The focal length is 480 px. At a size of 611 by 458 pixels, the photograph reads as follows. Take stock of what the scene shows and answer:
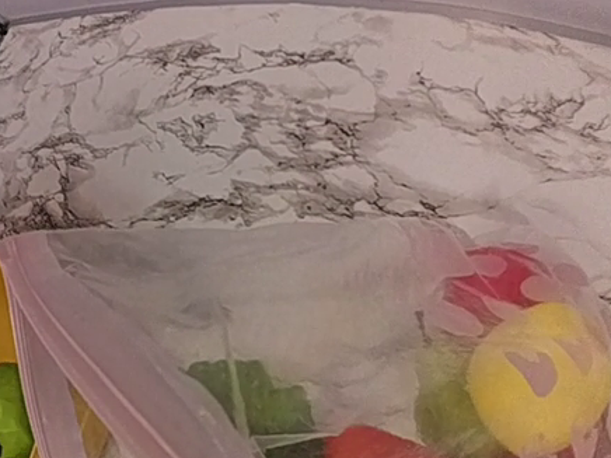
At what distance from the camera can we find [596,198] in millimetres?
333

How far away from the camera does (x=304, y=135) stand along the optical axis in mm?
416

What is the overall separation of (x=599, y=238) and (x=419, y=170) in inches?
6.00

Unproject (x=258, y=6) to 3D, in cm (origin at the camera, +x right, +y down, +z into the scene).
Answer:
(-4.5, -24.0, 48.3)

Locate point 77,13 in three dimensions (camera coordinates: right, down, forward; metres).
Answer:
(-0.309, -0.311, 0.583)

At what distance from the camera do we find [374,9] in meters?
0.443

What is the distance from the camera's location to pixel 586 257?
323 mm

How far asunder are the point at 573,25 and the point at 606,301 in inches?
10.26

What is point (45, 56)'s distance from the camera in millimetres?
572

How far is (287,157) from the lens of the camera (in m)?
0.413

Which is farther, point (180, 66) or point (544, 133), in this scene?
point (180, 66)

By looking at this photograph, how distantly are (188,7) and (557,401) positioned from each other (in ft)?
1.733

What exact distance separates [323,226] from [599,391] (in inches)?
9.34

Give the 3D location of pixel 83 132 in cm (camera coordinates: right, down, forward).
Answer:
(-24.7, -11.3, 49.7)

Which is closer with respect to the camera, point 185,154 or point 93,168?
point 185,154

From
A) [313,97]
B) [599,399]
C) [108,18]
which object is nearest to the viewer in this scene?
[599,399]

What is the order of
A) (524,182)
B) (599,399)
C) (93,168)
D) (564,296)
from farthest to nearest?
(93,168) > (524,182) > (564,296) > (599,399)

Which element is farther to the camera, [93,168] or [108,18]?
[108,18]

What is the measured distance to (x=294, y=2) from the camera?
1.547 ft

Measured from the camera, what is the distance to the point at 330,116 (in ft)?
1.364

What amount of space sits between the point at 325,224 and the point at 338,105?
111 millimetres

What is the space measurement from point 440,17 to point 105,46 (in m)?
0.391

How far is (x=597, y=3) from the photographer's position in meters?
0.357
